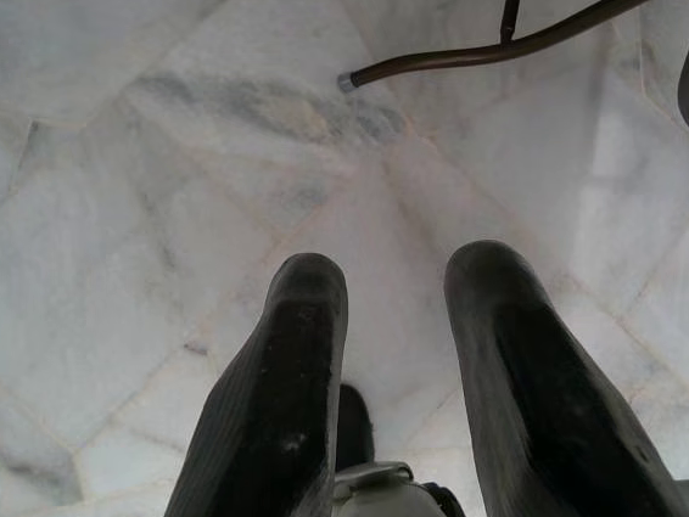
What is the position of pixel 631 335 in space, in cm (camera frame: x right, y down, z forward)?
(40.7, 10.9, 68.5)

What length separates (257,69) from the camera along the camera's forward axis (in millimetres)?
721

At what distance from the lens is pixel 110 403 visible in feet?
2.167

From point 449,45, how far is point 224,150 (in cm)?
36.8

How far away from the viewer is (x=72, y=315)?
26.56 inches

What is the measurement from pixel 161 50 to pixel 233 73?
0.112m

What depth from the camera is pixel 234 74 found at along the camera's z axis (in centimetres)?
71.9

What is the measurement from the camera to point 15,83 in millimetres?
721

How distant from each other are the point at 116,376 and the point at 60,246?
0.640 feet

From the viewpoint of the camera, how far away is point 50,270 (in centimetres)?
68.3

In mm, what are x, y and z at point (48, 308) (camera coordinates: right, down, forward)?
(-398, 67, 676)

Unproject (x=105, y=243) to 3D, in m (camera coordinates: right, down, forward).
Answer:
(-0.327, -0.020, 0.687)

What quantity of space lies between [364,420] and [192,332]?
25.6cm

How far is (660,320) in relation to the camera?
0.689 m

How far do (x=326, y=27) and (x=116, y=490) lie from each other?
70.3cm

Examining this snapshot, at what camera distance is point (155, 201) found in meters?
0.694

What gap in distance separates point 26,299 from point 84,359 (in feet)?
0.378

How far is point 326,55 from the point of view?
2.377 feet
